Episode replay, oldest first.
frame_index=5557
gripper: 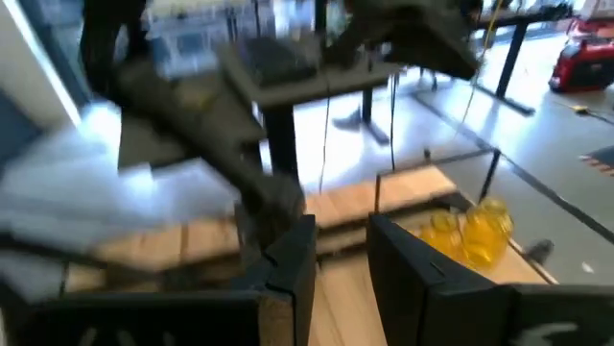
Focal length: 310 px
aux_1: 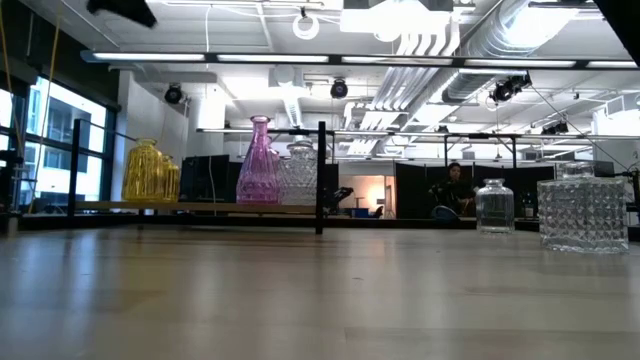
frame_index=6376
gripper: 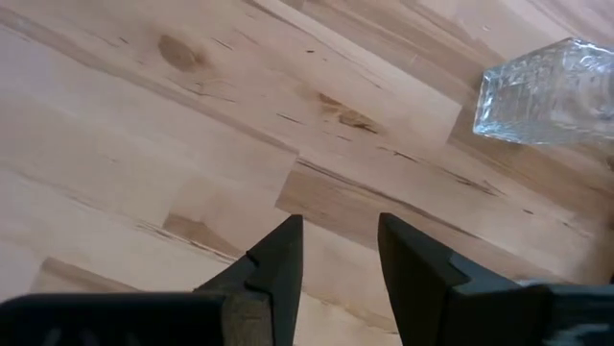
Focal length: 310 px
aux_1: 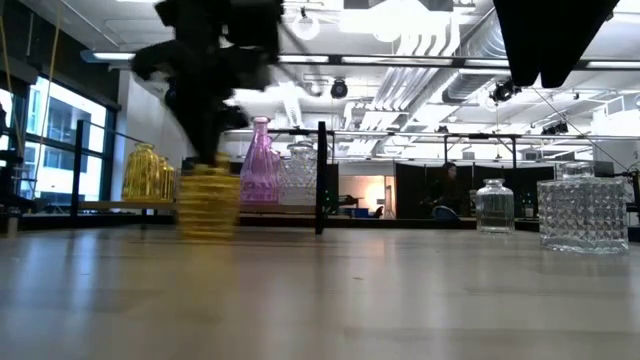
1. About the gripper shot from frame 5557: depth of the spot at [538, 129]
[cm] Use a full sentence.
Relative to the camera, the spot at [538, 129] sits at a depth of 239cm.
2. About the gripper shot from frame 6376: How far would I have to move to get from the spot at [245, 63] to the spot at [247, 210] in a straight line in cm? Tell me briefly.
Straight-line distance, the spot at [245, 63] to the spot at [247, 210]: 10cm.
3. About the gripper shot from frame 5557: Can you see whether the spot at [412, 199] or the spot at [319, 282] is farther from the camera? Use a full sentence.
Between the spot at [412, 199] and the spot at [319, 282], the more distant from the lens is the spot at [412, 199].
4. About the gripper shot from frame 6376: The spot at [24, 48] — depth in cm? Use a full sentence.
The distance from the camera to the spot at [24, 48] is 19cm.
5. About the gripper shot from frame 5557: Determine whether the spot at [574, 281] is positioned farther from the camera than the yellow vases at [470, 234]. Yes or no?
Yes.
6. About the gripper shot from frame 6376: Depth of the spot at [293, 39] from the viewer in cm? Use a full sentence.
The estimated depth of the spot at [293, 39] from the camera is 22cm.
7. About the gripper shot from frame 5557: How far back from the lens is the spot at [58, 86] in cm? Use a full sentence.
Measured from the camera, the spot at [58, 86] is 275cm away.
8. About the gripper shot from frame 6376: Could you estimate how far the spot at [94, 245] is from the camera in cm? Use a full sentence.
The camera is separated from the spot at [94, 245] by 20cm.
